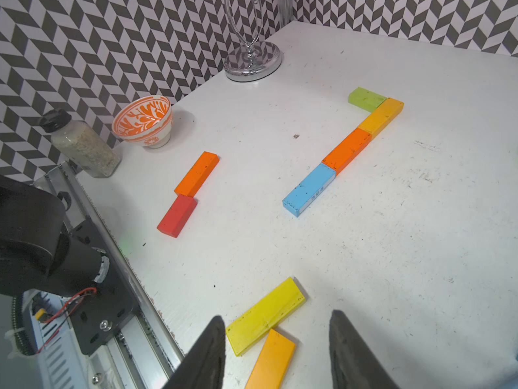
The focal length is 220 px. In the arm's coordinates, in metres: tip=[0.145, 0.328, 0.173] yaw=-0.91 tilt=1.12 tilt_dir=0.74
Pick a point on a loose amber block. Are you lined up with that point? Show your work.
Loose amber block: at (271, 361)
Where the gripper would land, going straight down: (293, 356)
Gap right in the image ≈ -0.021 m
Gap up in the image ≈ -0.004 m
Image right, in the arm's axes = (cos(yaw), sin(yaw)) = (cos(-0.91), sin(-0.91)) = (0.614, -0.790)
Image up, in the arm's axes = (-sin(yaw), cos(yaw)) = (0.790, 0.614)
Move = gap right · image right + gap up · image up = -0.021 · (0.614, -0.790) + (-0.004) · (0.790, 0.614) = (-0.016, 0.014) m
Target = tip + move = (0.145, 0.328) + (-0.016, 0.014) = (0.129, 0.342) m
Distance to move = √((-0.016)² + 0.014²) = 0.021 m
Lined up (within 0.02 m)? 0.021 ≥ 0.02, so no
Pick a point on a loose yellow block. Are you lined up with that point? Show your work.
Loose yellow block: at (256, 321)
Where the gripper would land, going straight down: (293, 356)
Gap right in the image ≈ -0.036 m
Gap up in the image ≈ 0.029 m
Image right, in the arm's axes = (cos(yaw), sin(yaw)) = (cos(-0.91), sin(-0.91)) = (0.614, -0.790)
Image up, in the arm's axes = (-sin(yaw), cos(yaw)) = (0.790, 0.614)
Move = gap right · image right + gap up · image up = -0.036 · (0.614, -0.790) + 0.029 · (0.790, 0.614) = (0.001, 0.046) m
Target = tip + move = (0.145, 0.328) + (0.001, 0.046) = (0.146, 0.374) m
Distance to move = √(0.001² + 0.046²) = 0.046 m
Lined up (within 0.02 m)? 0.046 ≥ 0.02, so no
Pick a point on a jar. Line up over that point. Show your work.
Jar: at (83, 145)
Where the gripper would land, going straight down: (293, 356)
Gap right in the image ≈ -0.326 m
Gap up in the image ≈ 0.275 m
Image right, in the arm's axes = (cos(yaw), sin(yaw)) = (cos(-0.91), sin(-0.91)) = (0.614, -0.790)
Image up, in the arm's axes = (-sin(yaw), cos(yaw)) = (0.790, 0.614)
Move = gap right · image right + gap up · image up = -0.326 · (0.614, -0.790) + 0.275 · (0.790, 0.614) = (0.017, 0.426) m
Target = tip + move = (0.145, 0.328) + (0.017, 0.426) = (0.162, 0.754) m
Distance to move = √(0.017² + 0.426²) = 0.426 m
Lined up already (within 0.02 m)? 0.426 ≥ 0.02, so no
